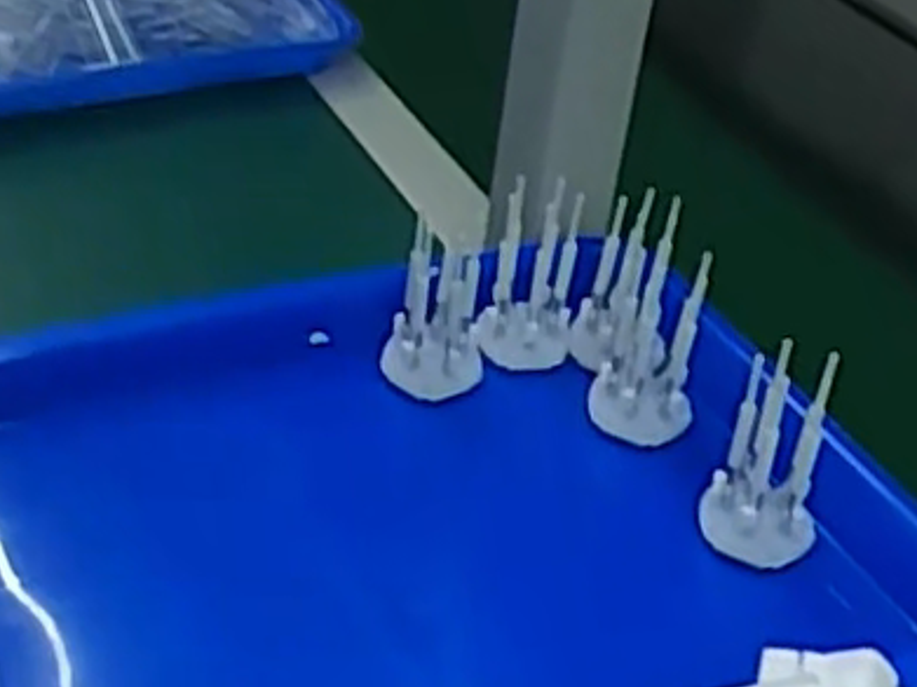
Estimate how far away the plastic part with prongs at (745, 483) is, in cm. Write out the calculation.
Edges: (787, 338), (755, 569)
True size ≈ 7.8 cm
Size in pixels = √((787 − 755)² + (569 − 338)²) = 233 px
Focal length ≈ 1390 px
Distance from the camera = focal length × true size / size in pixels = 1390 × 7.8 / 233 = 46.5 cm
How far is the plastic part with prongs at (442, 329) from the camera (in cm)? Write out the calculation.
Edges: (458, 248), (417, 401)
True size ≈ 6.1 cm
Size in pixels = √((458 − 417)² + (401 − 248)²) = 158 px
Distance from the camera = focal length × true size / size in pixels = 1390 × 6.1 / 158 = 53.7 cm
